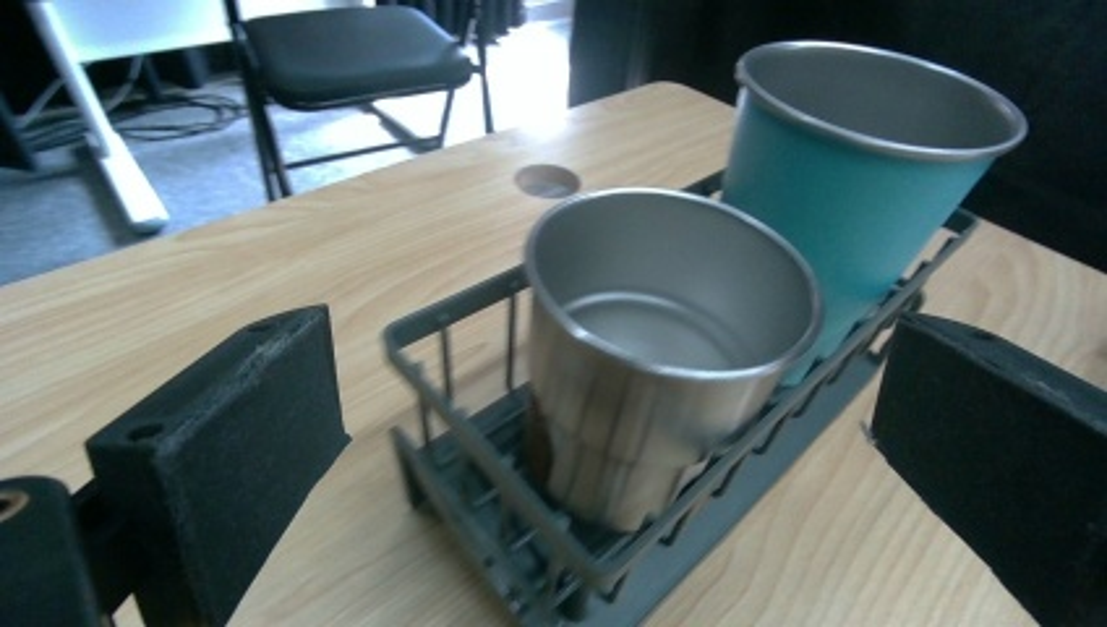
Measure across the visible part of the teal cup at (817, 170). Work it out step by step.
Physical size ≈ 7.6 cm
Opposite edges: (738, 100), (914, 256)
Size in pixels = sqrt((914 - 738)^2 + (256 - 100)^2) = 235 px
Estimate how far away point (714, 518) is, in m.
0.224
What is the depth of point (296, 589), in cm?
20.5
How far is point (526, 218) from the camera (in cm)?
39.1
